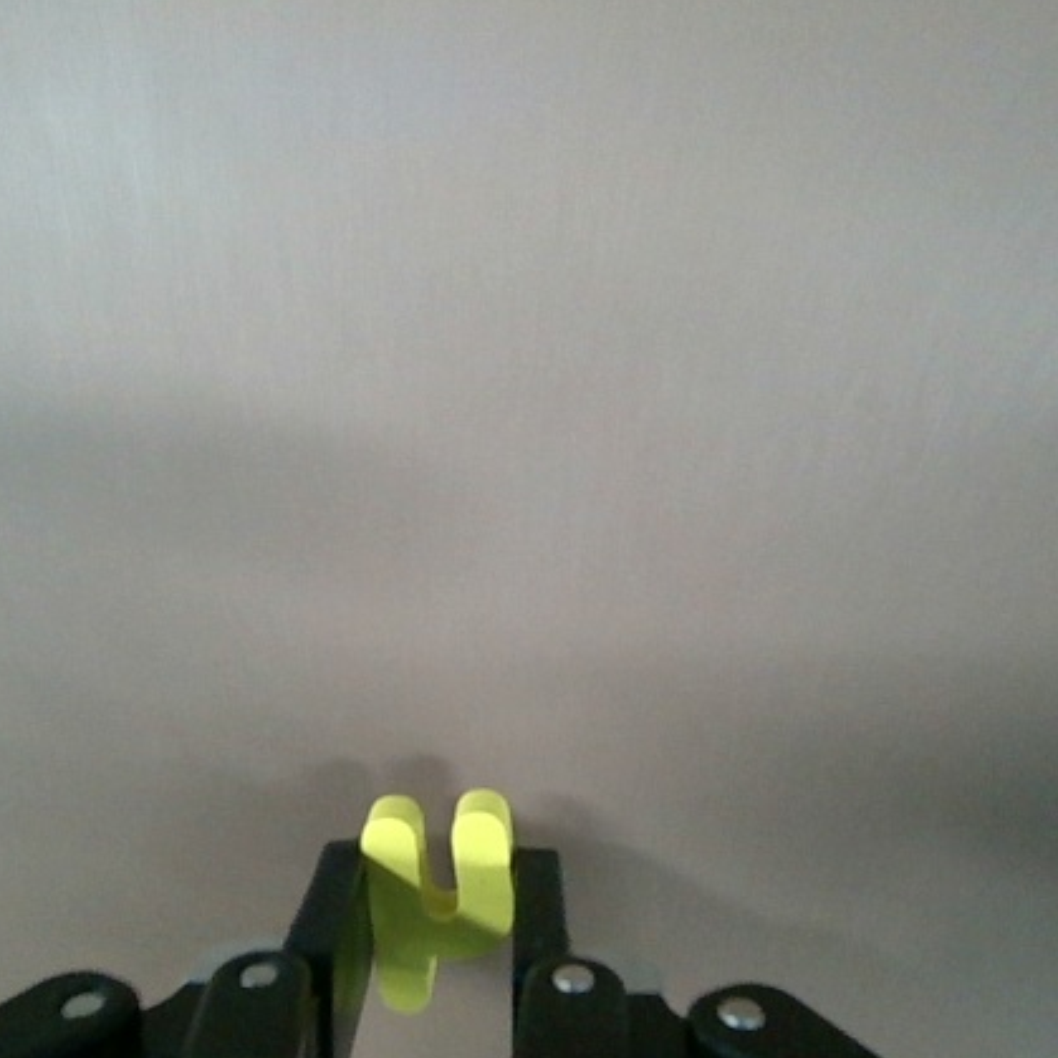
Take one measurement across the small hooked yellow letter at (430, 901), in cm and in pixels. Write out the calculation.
Actual span: about 2.2 cm
Endpoints: (373, 905), (514, 897)
Span in pixels = sqrt((514 - 373)^2 + (905 - 897)^2) = 141 px
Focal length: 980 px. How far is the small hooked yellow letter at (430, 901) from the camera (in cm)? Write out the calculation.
Depth = focal length * actual span / span in pixels = 980 * 2.2 / 141 = 15.3 cm
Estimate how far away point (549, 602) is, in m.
0.17
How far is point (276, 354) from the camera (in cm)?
17.1
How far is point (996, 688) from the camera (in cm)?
17.2
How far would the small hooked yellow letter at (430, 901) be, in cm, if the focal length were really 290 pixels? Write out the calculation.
Depth = focal length * actual span / span in pixels = 290 * 2.2 / 141 = 4.5 cm
